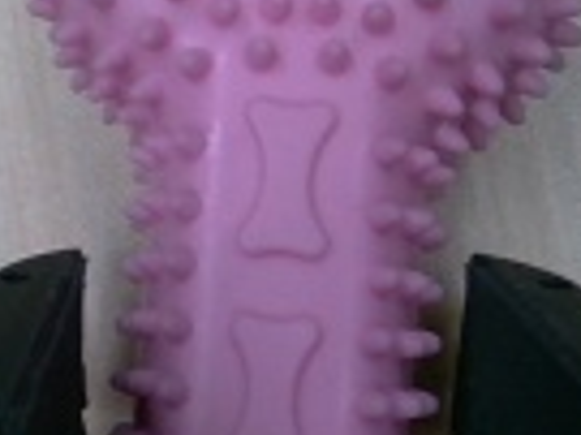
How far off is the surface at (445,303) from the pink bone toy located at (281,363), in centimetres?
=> 3.8
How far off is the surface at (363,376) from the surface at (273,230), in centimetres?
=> 1.4
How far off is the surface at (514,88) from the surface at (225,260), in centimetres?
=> 3.1
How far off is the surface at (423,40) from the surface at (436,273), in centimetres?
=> 3.0
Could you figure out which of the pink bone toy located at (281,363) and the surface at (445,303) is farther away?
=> surface at (445,303)
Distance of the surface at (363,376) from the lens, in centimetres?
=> 7.7
